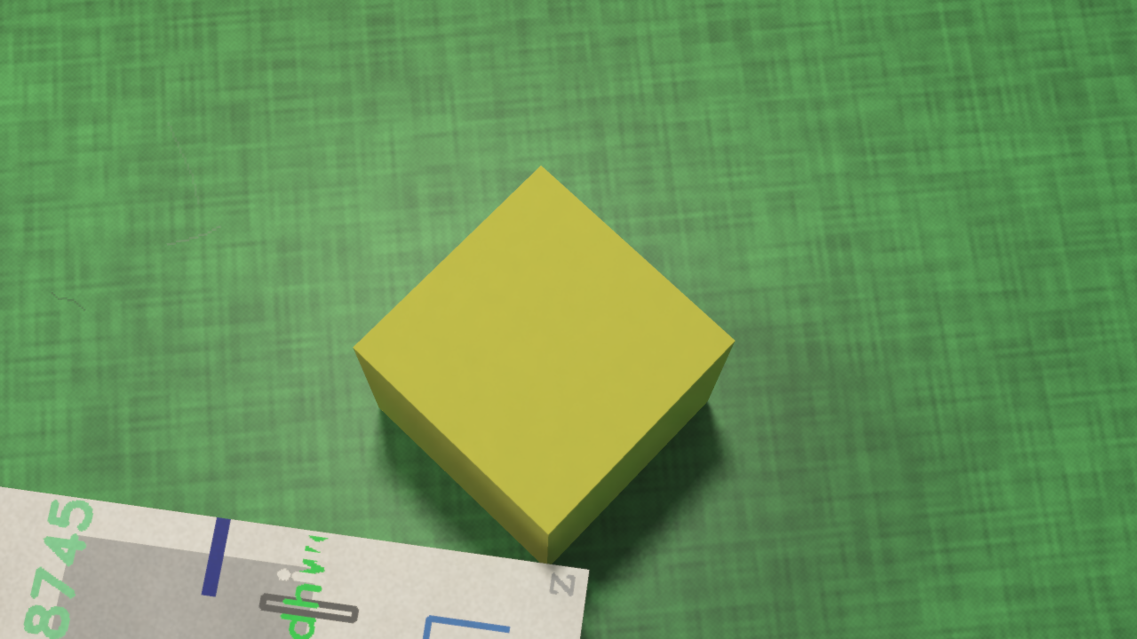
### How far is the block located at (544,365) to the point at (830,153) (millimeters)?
about 88 mm

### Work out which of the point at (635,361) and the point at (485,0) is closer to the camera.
the point at (635,361)

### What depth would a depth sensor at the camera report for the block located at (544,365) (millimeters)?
about 253 mm

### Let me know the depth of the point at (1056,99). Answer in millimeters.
about 313 mm

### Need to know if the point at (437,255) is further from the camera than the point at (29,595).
yes

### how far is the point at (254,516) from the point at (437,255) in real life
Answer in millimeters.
about 59 mm

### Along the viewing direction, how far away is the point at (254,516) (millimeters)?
about 288 mm

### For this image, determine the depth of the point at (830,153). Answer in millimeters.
about 309 mm

